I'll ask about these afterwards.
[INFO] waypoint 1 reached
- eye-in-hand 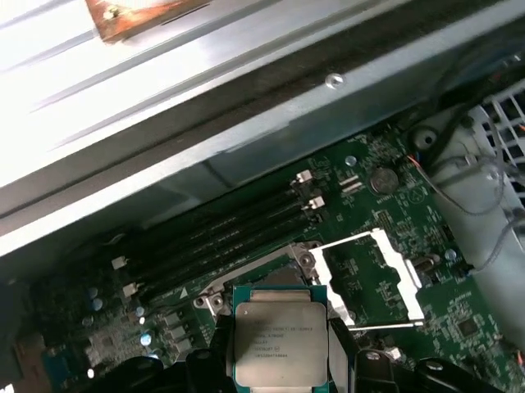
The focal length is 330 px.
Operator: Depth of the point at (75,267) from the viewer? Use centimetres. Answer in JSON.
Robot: {"answer_cm": 24.1}
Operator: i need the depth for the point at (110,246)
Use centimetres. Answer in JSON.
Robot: {"answer_cm": 24.0}
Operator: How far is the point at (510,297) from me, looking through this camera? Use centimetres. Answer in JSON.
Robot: {"answer_cm": 24.9}
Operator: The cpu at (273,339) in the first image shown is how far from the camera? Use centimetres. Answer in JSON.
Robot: {"answer_cm": 14.3}
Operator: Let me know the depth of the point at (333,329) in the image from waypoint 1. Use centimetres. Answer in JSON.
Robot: {"answer_cm": 13.3}
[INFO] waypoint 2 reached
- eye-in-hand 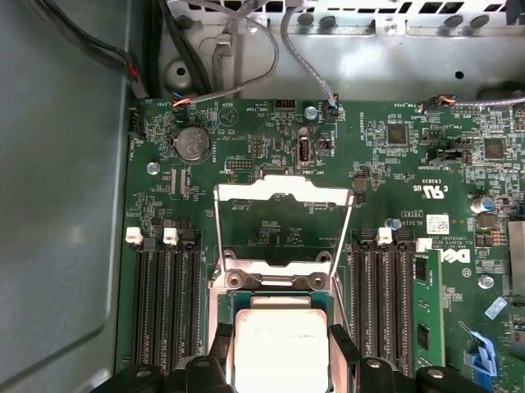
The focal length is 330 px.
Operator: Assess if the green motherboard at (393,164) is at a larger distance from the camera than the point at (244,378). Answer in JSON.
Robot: {"answer": true}
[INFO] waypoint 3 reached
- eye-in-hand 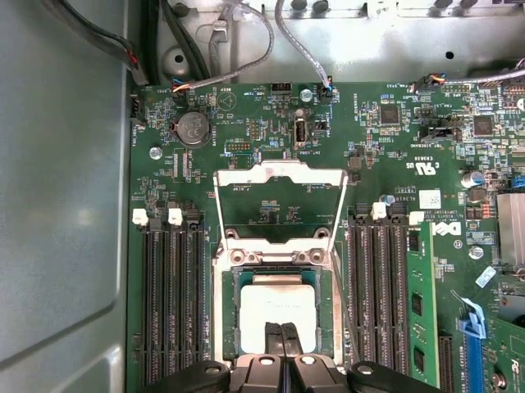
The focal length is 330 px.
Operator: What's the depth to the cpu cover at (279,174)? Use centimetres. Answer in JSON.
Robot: {"answer_cm": 14.7}
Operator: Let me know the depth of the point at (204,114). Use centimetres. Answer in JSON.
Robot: {"answer_cm": 19.8}
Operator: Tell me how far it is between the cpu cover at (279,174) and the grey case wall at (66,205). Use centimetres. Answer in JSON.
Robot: {"answer_cm": 9.6}
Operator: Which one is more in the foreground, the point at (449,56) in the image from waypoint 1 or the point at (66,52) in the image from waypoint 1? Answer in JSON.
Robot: {"answer": "point at (449,56) in the image from waypoint 1"}
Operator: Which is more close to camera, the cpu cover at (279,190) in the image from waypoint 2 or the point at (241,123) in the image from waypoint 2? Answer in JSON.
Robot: {"answer": "cpu cover at (279,190) in the image from waypoint 2"}
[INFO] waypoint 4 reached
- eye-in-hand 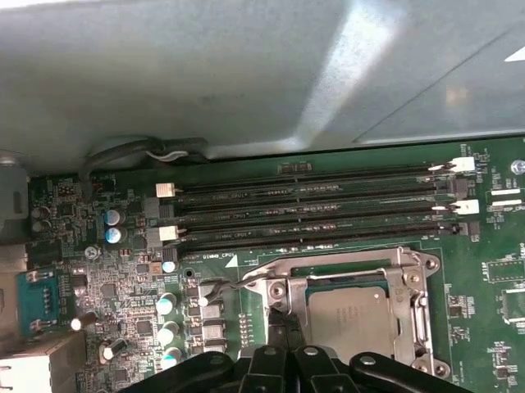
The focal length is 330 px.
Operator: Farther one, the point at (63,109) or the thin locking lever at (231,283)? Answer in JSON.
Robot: {"answer": "thin locking lever at (231,283)"}
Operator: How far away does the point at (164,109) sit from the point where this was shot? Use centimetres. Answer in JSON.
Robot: {"answer_cm": 9.9}
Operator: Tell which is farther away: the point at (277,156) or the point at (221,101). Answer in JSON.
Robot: {"answer": "point at (277,156)"}
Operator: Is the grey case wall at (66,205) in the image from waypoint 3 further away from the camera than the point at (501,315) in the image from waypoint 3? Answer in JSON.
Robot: {"answer": false}
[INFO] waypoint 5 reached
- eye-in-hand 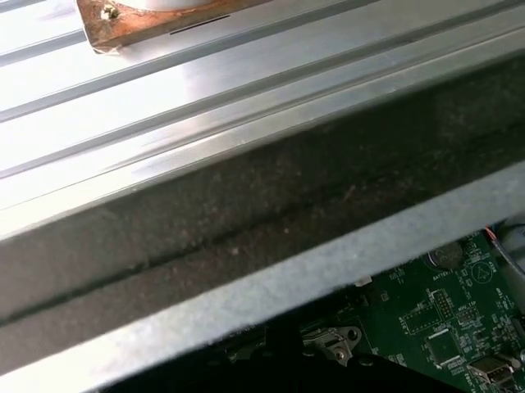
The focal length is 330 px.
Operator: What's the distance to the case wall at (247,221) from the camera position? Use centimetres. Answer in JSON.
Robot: {"answer_cm": 3.6}
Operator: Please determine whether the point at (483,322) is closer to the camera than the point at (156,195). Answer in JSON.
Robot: {"answer": false}
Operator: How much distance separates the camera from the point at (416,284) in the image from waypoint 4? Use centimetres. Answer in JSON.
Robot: {"answer_cm": 16.3}
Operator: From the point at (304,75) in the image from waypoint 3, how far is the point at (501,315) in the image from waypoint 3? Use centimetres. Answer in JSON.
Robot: {"answer_cm": 18.3}
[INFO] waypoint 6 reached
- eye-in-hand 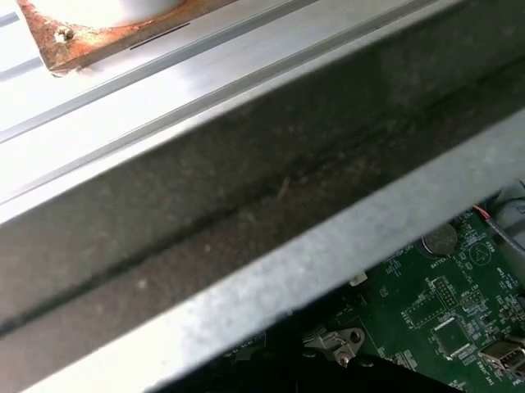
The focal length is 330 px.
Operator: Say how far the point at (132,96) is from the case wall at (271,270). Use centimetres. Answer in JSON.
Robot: {"answer_cm": 21.5}
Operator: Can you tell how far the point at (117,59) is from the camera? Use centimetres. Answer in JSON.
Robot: {"answer_cm": 21.5}
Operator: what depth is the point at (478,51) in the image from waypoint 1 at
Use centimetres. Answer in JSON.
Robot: {"answer_cm": 15.0}
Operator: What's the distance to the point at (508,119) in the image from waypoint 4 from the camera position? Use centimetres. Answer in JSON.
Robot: {"answer_cm": 13.9}
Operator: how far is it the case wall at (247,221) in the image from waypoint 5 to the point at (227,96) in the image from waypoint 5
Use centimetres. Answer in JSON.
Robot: {"answer_cm": 19.8}
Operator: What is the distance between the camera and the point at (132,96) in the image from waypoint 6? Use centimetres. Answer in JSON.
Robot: {"answer_cm": 21.1}
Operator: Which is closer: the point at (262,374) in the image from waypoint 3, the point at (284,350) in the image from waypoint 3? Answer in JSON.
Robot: {"answer": "point at (262,374) in the image from waypoint 3"}
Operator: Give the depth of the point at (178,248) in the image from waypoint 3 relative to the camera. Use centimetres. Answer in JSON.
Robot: {"answer_cm": 19.4}
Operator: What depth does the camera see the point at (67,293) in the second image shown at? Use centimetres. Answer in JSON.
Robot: {"answer_cm": 14.4}
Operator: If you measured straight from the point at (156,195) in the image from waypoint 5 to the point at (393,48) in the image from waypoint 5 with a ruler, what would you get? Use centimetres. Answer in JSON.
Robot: {"answer_cm": 24.5}
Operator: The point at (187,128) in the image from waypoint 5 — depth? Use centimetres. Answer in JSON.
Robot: {"answer_cm": 21.4}
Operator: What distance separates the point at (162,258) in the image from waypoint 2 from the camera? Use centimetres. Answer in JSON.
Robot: {"answer_cm": 18.5}
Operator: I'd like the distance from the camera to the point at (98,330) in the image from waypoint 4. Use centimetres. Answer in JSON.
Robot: {"answer_cm": 16.8}
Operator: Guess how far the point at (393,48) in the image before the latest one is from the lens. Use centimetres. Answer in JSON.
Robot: {"answer_cm": 22.8}
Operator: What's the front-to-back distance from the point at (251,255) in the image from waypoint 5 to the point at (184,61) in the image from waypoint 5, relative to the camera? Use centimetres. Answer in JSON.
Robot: {"answer_cm": 18.6}
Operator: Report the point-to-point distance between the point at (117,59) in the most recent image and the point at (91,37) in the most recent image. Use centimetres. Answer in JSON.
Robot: {"answer_cm": 2.0}
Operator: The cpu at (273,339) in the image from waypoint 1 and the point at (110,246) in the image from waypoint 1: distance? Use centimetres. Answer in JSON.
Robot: {"answer_cm": 15.6}
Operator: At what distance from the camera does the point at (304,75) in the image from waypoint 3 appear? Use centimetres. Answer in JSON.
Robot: {"answer_cm": 21.9}
